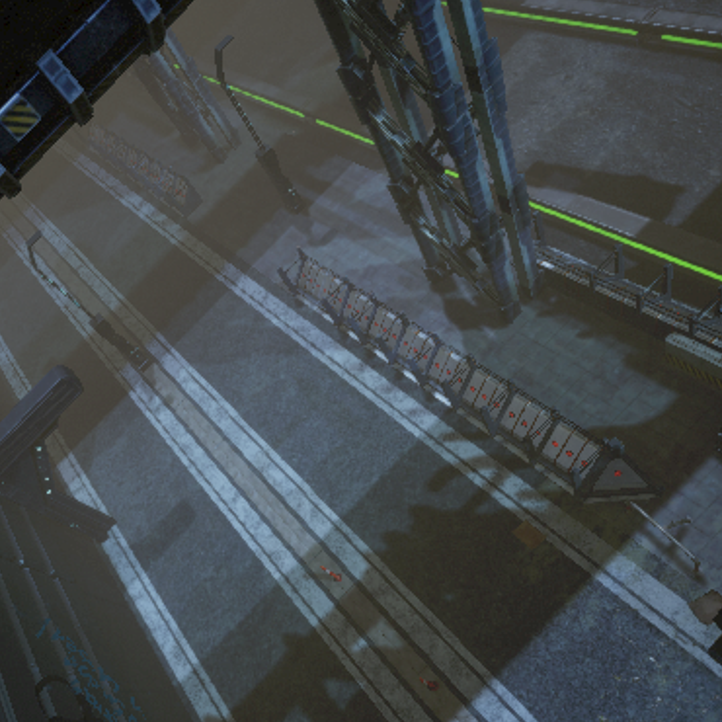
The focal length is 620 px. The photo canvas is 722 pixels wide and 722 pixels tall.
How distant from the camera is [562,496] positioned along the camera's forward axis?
13672 millimetres

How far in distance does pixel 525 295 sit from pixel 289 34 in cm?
2169

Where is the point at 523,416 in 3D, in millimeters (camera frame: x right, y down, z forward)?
(3585, 1350, 14412)

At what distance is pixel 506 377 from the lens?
15830 mm

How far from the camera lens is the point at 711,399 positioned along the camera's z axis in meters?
13.8

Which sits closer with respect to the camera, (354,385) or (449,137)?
(449,137)

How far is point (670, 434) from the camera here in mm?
13660

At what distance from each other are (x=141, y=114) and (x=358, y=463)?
23.8m

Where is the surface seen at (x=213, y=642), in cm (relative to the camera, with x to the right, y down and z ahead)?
(-369, 710, 1455)

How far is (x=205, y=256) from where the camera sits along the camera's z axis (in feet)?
76.3

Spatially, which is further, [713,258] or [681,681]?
[713,258]

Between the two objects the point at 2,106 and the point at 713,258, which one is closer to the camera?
the point at 2,106

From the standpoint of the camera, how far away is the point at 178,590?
620 inches

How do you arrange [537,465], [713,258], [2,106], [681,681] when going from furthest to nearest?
[713,258] > [537,465] > [681,681] > [2,106]

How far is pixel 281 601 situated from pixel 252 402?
620cm

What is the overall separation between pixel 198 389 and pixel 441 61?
1210 cm

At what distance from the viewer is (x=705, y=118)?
766 inches

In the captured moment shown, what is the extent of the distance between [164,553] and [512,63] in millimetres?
20234

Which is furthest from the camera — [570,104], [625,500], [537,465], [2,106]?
[570,104]

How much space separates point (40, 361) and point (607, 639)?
2187cm

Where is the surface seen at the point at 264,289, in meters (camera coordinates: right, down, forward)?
(-3.28, -2.23, 21.00)

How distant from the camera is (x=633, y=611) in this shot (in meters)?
12.0

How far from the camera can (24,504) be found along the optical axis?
1522 centimetres
